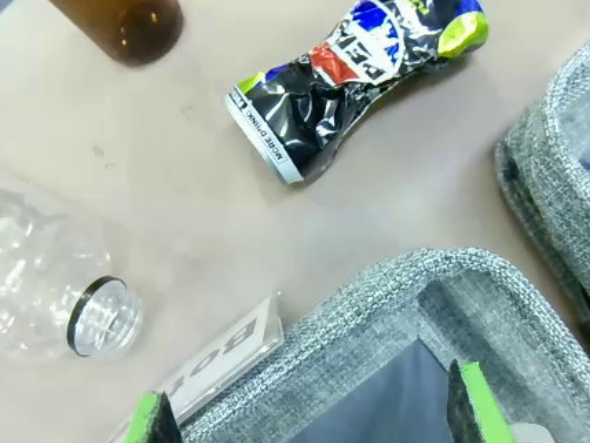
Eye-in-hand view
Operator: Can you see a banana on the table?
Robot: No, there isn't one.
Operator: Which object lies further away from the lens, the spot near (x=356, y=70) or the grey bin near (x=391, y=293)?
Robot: The spot near (x=356, y=70).
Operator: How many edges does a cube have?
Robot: Twelve edges.
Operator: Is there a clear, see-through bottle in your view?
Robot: Yes, a clear bottle is lying at the left side of the view.
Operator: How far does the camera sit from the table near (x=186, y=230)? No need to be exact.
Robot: 26 centimeters.
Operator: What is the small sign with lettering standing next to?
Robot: The sign is next to the grey fabric bin at the bottom of the view.
